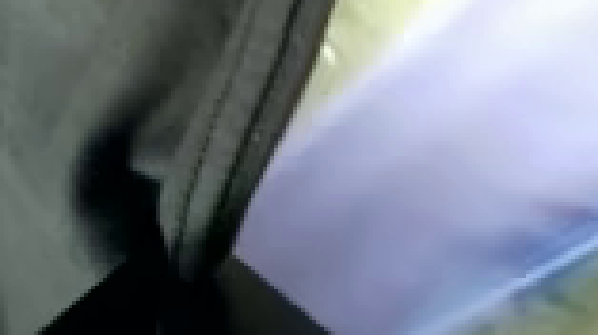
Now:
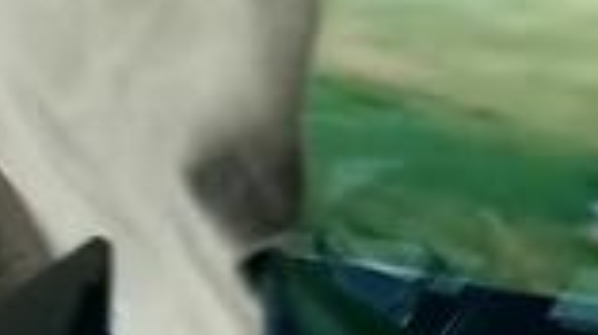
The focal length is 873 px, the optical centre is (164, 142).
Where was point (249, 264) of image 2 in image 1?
moved
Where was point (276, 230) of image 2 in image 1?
moved
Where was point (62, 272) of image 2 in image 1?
on the gripper
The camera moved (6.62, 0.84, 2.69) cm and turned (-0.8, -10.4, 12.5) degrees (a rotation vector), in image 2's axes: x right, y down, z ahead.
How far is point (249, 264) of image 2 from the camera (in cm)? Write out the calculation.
In image 1: it moved, so can't triangulate
Depth ~ 15.6 cm
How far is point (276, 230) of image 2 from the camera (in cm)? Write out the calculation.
In image 1: it moved, so can't triangulate
Depth ~ 14.7 cm
